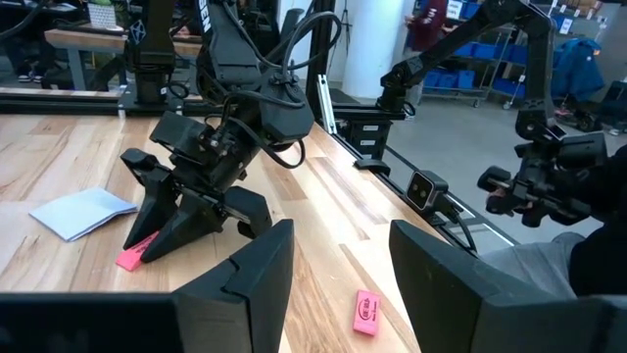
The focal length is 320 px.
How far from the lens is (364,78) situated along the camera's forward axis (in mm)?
3722

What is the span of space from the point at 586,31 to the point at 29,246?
4.902 meters

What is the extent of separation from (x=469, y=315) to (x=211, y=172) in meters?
0.295

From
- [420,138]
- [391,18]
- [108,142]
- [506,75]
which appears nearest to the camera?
[108,142]

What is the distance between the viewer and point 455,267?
0.230ft

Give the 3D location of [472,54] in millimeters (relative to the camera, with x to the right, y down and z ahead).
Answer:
(2076, -1657, 4160)

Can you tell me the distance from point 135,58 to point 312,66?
37.0 cm

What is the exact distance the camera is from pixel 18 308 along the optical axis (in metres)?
0.035

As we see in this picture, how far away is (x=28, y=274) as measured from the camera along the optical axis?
0.882 ft

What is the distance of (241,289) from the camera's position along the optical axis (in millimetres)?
61

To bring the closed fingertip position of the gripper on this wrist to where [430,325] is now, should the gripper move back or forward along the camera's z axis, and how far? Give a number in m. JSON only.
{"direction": "back", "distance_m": 0.032}

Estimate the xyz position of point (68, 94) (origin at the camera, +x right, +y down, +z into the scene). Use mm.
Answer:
(-526, -181, 667)

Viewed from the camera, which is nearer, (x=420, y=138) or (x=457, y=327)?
(x=457, y=327)

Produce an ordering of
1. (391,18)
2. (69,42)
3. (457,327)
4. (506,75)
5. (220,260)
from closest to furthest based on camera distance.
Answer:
(457,327)
(220,260)
(69,42)
(391,18)
(506,75)

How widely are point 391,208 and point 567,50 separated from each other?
414.5 cm

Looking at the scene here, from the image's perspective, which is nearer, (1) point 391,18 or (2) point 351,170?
(2) point 351,170

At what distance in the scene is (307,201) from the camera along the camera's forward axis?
1.441 feet

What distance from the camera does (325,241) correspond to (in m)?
0.362

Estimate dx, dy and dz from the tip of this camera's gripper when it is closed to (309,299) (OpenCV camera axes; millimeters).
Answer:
(-16, 88, 175)

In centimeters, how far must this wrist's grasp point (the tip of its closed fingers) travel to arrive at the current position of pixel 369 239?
27.8

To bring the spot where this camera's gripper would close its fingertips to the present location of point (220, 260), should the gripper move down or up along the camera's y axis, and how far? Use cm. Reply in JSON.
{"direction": "down", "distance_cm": 6.1}

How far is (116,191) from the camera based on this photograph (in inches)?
15.65

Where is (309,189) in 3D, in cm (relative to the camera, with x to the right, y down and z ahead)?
(-1.0, 1.5, 47.0)

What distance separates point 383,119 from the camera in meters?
0.871

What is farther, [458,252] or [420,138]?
[420,138]

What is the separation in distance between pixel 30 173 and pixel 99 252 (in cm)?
21.4

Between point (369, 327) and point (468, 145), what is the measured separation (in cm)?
332.8
